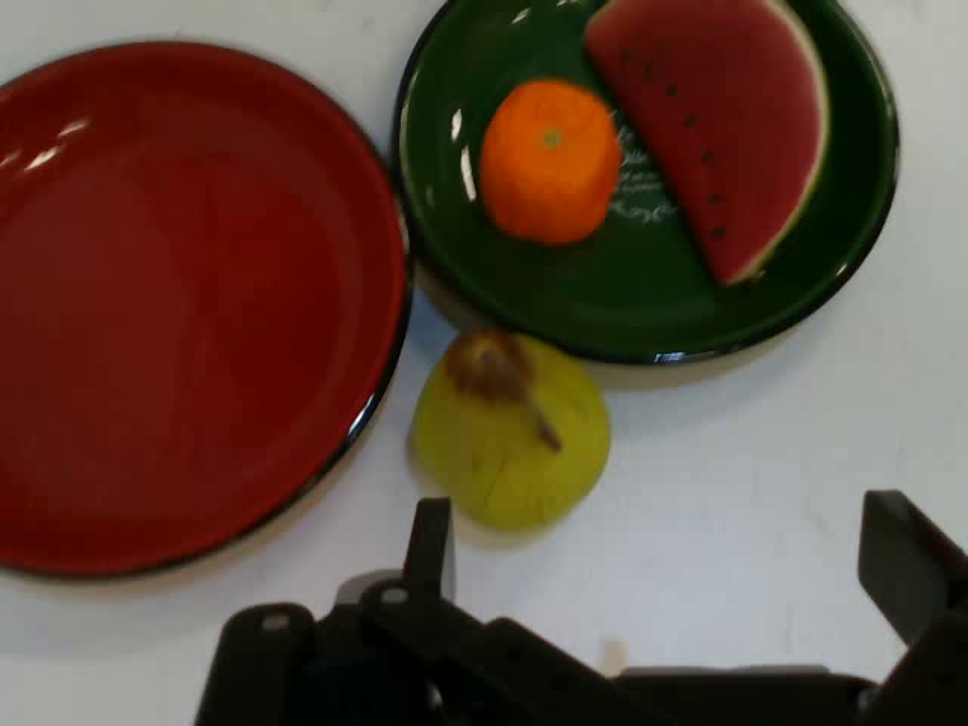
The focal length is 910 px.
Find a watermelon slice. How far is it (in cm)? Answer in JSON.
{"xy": [717, 82], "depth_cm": 40.8}
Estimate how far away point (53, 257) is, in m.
0.42
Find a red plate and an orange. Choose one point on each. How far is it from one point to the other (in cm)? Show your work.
Red plate: at (206, 273), depth ≈ 42.1 cm
Orange: at (549, 165), depth ≈ 38.8 cm
Offset in the image plane ≈ 16.1 cm
Depth offset = 42.1 - 38.8 = 3.3 cm
Total distance = sqrt(offset in the image plane^2 + depth offset^2) = sqrt(16.1^2 + 3.3^2) = 16.4 cm
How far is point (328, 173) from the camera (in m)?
0.42
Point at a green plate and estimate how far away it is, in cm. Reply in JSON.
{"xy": [629, 295], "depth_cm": 41.4}
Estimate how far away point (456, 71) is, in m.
0.45
